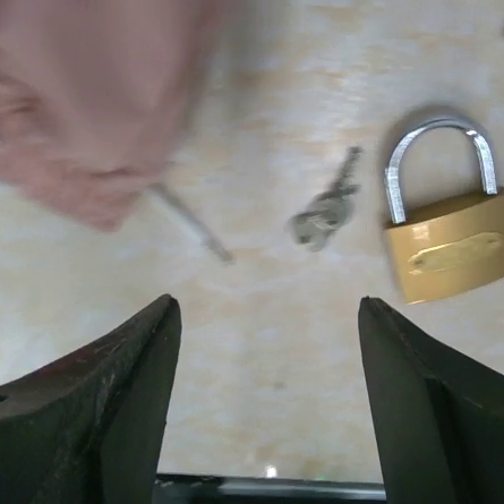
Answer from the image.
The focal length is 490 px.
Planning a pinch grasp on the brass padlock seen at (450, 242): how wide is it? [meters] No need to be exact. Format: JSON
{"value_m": 0.06}
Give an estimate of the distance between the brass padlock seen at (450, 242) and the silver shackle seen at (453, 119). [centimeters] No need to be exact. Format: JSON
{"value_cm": 6}
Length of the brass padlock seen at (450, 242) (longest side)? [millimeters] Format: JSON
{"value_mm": 95}
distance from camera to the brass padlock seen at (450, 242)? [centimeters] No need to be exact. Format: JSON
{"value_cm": 26}
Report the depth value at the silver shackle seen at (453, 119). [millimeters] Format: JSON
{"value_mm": 243}
